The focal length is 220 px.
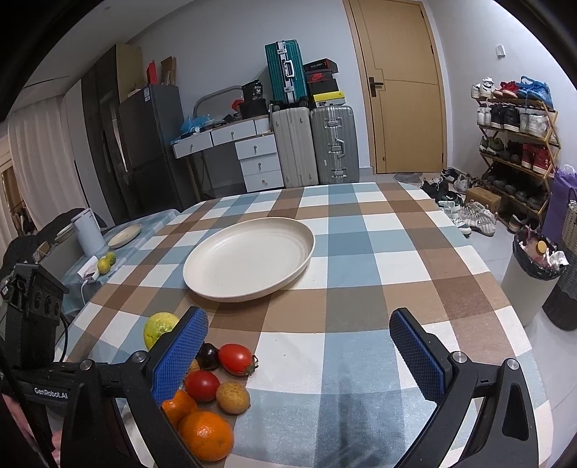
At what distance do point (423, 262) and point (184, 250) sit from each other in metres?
0.442

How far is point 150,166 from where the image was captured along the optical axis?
82.01 inches

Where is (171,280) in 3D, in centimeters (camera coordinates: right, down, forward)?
(-22.1, 5.5, 33.6)

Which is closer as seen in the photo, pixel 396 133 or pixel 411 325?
pixel 411 325

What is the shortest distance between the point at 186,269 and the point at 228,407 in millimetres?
228

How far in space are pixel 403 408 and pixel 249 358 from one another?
14.3cm

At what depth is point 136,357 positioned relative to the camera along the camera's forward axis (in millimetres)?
61

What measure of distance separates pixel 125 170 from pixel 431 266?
3.299 meters

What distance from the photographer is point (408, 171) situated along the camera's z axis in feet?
8.907

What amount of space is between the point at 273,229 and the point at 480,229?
57.16 inches

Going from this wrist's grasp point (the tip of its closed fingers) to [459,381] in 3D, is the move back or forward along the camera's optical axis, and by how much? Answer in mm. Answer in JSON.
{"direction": "back", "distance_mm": 80}

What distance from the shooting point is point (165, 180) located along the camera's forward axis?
7.120 feet

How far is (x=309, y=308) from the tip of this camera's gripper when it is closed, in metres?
0.125

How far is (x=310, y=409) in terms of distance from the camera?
0.490 ft

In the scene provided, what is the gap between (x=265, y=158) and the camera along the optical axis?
2.029 metres

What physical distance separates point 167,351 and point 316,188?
0.594 metres

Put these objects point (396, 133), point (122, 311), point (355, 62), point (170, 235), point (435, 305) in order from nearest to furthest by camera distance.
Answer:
point (435, 305) → point (122, 311) → point (170, 235) → point (355, 62) → point (396, 133)

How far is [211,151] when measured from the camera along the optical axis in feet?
8.268

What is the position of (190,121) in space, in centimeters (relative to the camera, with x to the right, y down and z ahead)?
(-130.5, -153.1, 210.5)

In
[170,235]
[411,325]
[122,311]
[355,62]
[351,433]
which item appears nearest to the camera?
[411,325]

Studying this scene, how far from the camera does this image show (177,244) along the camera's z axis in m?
0.455

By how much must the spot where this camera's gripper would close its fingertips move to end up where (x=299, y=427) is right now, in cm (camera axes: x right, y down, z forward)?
(-0.1, 10.8, 0.6)

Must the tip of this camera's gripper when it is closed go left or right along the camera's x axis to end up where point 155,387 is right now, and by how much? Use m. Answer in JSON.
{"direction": "left", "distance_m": 0.052}

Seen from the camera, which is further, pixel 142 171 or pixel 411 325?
pixel 142 171

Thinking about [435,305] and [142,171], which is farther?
[142,171]

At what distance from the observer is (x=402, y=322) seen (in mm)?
94

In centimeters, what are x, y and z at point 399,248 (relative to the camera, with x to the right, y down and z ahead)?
(15.6, 0.0, 32.0)
